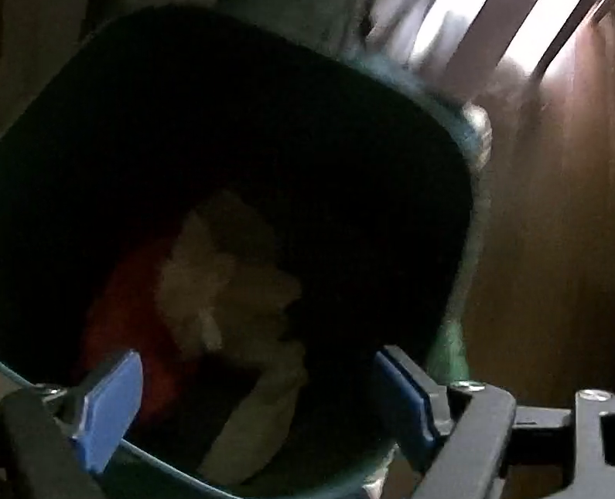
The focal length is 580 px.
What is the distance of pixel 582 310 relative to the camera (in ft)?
3.47

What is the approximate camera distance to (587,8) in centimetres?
115.1

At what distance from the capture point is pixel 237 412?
17.67 inches

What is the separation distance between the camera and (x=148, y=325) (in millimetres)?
411

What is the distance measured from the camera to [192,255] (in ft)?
1.38

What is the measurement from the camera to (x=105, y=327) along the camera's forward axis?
403mm

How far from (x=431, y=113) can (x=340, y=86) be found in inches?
2.06

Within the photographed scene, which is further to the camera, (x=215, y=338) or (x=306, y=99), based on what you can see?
(x=215, y=338)

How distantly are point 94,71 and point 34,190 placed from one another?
0.07 m

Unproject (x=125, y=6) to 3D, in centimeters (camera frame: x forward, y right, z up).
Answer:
(38.7, -13.2, 18.0)

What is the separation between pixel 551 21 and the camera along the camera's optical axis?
4.606 ft

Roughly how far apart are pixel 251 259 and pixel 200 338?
0.231 ft

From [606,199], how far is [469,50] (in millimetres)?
688

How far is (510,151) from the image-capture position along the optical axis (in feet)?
3.89

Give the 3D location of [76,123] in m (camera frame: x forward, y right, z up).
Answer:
(0.287, -0.122, 0.067)

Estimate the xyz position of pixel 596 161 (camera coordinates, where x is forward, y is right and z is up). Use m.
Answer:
(1.235, 0.683, 0.200)

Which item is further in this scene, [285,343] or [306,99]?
[285,343]

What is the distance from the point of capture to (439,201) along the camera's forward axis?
30.7 centimetres

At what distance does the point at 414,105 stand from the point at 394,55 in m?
1.00

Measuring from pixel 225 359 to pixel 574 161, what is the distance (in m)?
1.07
